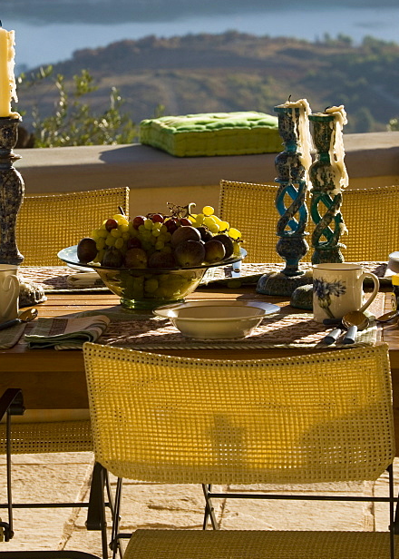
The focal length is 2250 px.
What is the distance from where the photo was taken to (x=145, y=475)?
11.2 ft

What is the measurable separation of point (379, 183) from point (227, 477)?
18.6 feet

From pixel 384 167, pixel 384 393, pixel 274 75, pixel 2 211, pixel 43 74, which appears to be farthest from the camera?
pixel 274 75

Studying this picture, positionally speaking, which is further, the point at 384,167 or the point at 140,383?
the point at 384,167

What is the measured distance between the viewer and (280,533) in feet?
12.6

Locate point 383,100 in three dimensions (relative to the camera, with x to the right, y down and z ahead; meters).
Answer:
(2.92, -2.85, 35.84)

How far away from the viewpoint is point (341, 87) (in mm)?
38501

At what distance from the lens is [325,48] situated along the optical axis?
1700 inches

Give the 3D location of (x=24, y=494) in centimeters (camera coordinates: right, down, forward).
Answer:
(-51, 62, 651)

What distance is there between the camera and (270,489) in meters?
6.63

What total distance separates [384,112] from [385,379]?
32047 mm

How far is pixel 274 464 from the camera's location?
3.34 m

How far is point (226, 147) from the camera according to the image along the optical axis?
30.0 ft

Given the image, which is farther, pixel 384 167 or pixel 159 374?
pixel 384 167

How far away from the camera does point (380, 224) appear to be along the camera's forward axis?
5.97 m

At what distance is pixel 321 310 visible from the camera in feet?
13.8

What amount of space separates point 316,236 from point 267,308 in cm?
50

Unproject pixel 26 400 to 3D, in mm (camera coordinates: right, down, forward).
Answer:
(-307, 215, 4008)

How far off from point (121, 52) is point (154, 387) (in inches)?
1402

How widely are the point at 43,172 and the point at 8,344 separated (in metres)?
4.89

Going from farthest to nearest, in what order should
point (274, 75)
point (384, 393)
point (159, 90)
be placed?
point (274, 75) > point (159, 90) > point (384, 393)

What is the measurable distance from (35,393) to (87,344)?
711 millimetres

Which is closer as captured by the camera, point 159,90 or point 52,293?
point 52,293
